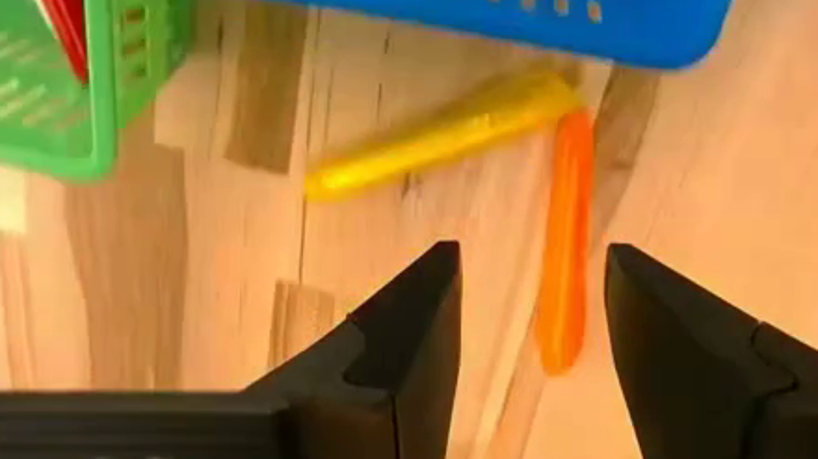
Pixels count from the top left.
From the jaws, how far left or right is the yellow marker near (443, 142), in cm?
left: 2.4
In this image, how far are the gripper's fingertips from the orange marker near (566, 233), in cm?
7.9
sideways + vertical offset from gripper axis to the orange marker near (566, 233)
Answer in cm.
right: 1.4, down: 2.6
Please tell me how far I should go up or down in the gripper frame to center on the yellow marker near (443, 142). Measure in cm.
up: 0.3
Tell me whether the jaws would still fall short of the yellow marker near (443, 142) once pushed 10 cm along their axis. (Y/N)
N
